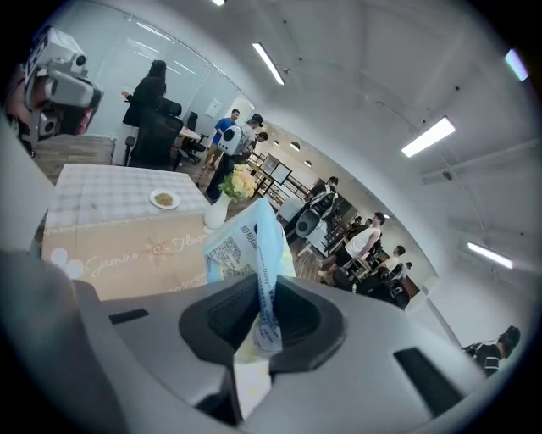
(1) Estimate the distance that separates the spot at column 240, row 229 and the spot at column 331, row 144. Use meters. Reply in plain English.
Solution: The spot at column 331, row 144 lies at a distance from the spot at column 240, row 229 of about 3.77 m.
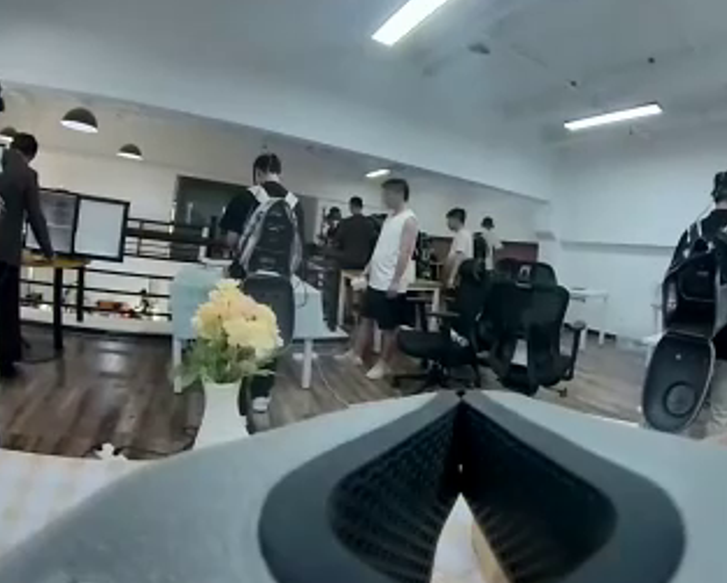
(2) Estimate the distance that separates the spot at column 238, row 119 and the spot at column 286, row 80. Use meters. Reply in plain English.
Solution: The spot at column 286, row 80 lies at a distance from the spot at column 238, row 119 of about 0.64 m.
